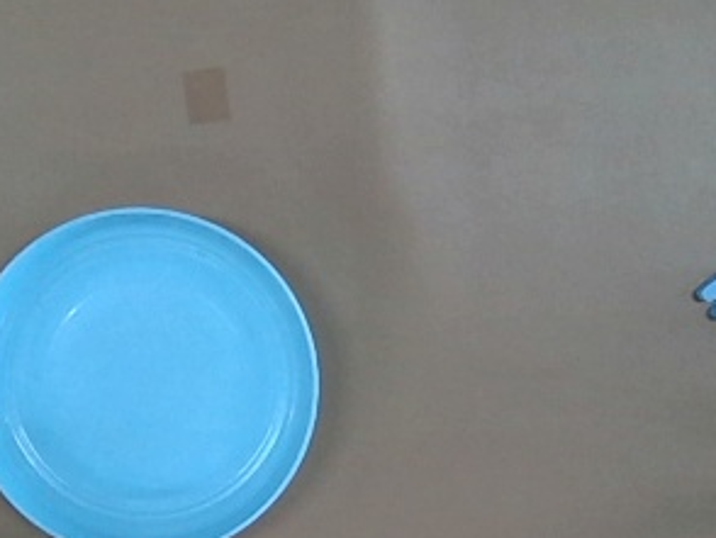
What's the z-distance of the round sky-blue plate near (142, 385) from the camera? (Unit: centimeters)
Estimated at 53.4 centimeters.
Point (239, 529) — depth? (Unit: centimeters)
Around 52.0 centimeters.
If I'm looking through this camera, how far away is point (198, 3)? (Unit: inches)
It's about 21.3 inches away.
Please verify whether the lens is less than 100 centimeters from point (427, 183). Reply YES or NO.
YES.
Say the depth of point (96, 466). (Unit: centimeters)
Its depth is about 53.1 centimeters.
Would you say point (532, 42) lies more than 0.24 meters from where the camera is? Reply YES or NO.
YES.
